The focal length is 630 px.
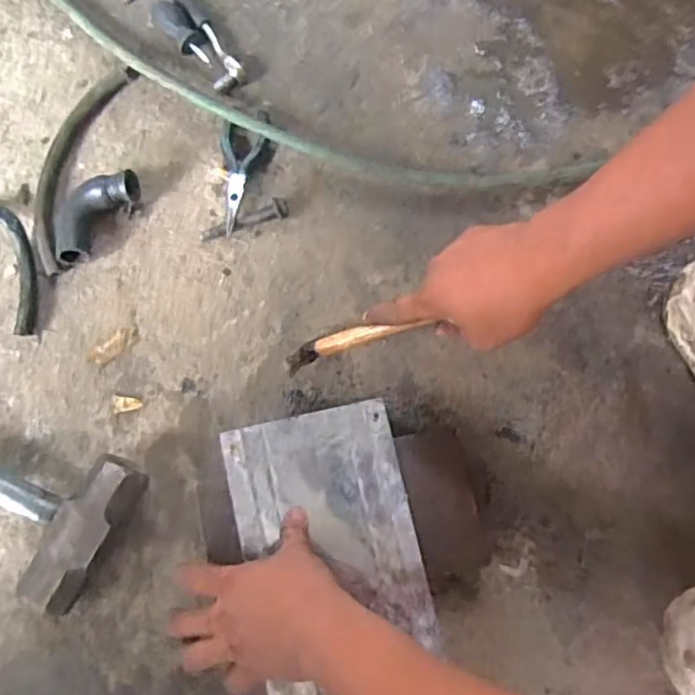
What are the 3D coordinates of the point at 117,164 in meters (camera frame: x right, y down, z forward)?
(-0.264, -0.211, 0.722)

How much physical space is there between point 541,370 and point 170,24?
22.51 inches

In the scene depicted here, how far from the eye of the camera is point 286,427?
0.614 metres

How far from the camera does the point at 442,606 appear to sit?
622 millimetres

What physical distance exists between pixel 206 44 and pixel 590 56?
1.511 ft

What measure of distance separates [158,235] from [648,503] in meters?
0.592

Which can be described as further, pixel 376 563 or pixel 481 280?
pixel 376 563

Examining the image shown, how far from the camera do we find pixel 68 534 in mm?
576

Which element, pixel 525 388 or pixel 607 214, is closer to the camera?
pixel 607 214

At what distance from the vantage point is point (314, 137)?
72.7 centimetres

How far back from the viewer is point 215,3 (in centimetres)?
76.1

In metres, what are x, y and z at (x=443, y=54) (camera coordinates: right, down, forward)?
(0.115, -0.353, 0.763)

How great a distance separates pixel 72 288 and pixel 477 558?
507 millimetres

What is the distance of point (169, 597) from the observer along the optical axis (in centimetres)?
63.8

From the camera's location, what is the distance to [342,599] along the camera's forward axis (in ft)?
1.545

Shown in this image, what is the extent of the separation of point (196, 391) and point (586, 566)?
1.428 ft

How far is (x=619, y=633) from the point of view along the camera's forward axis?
630 mm

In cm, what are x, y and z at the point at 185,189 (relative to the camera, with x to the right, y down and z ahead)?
(-18.4, -18.0, 71.5)

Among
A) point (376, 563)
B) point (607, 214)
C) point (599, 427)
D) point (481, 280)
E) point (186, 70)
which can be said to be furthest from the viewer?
point (186, 70)

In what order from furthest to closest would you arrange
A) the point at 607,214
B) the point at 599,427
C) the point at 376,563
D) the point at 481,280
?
the point at 599,427, the point at 376,563, the point at 481,280, the point at 607,214

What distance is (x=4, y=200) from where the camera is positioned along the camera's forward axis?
2.301 feet

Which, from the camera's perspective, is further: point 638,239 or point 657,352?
point 657,352

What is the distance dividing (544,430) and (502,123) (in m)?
0.355
